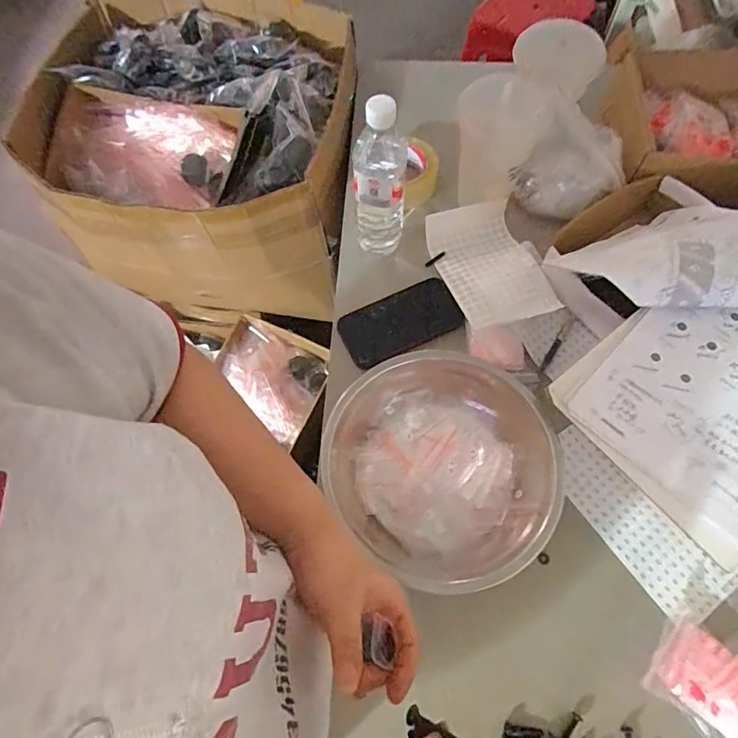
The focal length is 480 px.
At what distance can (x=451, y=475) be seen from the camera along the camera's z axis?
55.8 centimetres

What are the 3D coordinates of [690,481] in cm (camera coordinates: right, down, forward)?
(30.9, 10.8, 46.3)

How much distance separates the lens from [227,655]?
25.2 centimetres

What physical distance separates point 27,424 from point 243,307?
883mm

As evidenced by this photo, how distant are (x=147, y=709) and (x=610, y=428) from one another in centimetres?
45.1

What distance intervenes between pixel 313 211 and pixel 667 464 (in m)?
0.581

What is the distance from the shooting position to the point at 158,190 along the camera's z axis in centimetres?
80.3

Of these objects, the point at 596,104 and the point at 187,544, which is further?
the point at 596,104

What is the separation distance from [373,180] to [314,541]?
41.2 centimetres

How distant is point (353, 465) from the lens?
22.25 inches

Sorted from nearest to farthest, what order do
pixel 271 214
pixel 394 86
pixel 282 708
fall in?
pixel 282 708, pixel 271 214, pixel 394 86

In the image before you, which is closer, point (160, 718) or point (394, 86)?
point (160, 718)

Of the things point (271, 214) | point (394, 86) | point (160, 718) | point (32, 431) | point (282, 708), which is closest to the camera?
point (32, 431)

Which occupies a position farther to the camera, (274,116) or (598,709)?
(274,116)

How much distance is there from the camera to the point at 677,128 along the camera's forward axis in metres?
0.725

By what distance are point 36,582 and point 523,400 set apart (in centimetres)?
47.5

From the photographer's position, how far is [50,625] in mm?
186

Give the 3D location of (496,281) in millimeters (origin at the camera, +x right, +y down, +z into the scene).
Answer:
(176, -120, 665)

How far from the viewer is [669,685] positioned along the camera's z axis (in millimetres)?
473

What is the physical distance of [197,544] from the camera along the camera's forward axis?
0.241m

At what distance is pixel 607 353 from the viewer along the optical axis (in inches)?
20.63

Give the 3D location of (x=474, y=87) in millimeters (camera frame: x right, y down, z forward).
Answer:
(133, -357, 613)

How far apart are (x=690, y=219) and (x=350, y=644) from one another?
2.235ft
